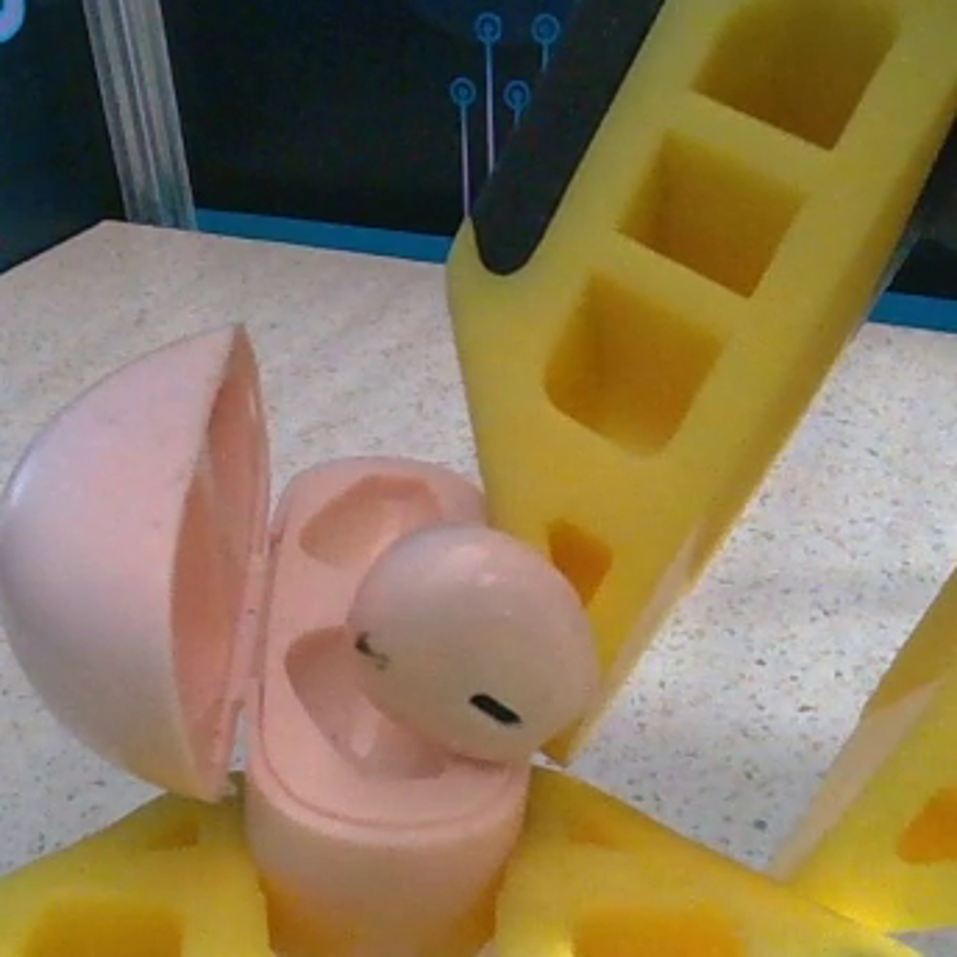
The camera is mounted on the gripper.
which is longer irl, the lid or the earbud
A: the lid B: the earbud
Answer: A: the lid
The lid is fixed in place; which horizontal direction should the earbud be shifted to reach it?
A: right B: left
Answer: B: left
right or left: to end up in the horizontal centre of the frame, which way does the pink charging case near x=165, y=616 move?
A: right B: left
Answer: A: right
